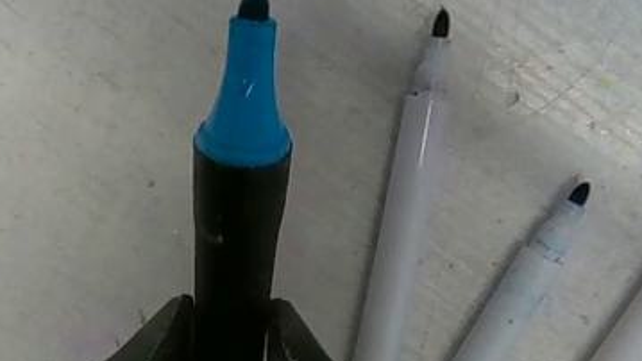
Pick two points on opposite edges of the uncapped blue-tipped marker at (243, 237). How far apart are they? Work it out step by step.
Real size: about 1.4 cm
Endpoints: (194, 237), (278, 237)
Apparent size = 278 - 194 = 84 px
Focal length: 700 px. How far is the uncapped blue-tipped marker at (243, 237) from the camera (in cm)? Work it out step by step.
Distance = focal length * real size / apparent size = 700 * 1.4 / 84 = 11.7 cm
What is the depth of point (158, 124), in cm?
16.3
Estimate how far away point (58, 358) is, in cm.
18.1
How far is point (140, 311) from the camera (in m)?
0.173
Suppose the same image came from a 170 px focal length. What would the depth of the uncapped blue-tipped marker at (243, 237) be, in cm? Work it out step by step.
Distance = focal length * real size / apparent size = 170 * 1.4 / 84 = 2.8 cm
